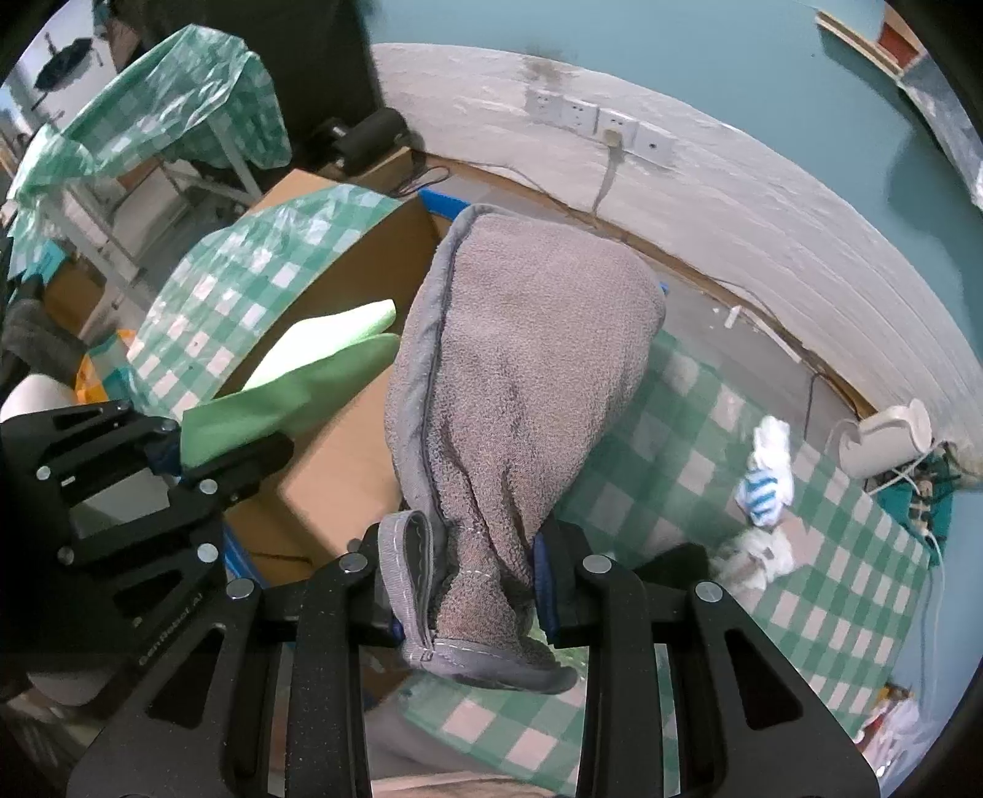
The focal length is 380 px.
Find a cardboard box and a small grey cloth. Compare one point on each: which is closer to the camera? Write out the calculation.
Cardboard box: pixel (336, 486), depth ≈ 30.8 cm
Small grey cloth: pixel (534, 322), depth ≈ 12.6 cm
Comparison: 12.6 < 30.8
Closer to the camera: small grey cloth
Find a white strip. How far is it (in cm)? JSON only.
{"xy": [732, 209], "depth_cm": 56.8}
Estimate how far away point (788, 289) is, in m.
0.599
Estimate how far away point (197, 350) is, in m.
0.391
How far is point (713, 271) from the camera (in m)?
0.728
